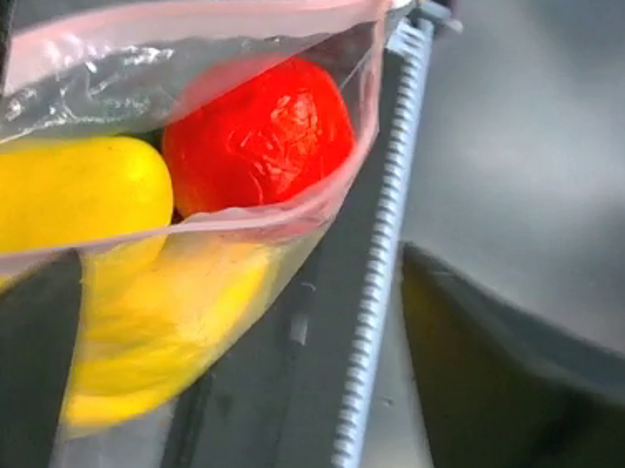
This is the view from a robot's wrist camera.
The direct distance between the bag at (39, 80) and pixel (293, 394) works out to 14.2 inches.
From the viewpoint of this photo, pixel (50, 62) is 7.0 inches away.
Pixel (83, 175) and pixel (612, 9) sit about 27.4 inches from each other.
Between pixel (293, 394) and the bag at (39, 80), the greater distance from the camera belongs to pixel (293, 394).
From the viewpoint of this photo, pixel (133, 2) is 19.6 inches away.
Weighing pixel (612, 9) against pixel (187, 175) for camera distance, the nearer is pixel (187, 175).
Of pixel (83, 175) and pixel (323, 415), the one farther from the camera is pixel (323, 415).
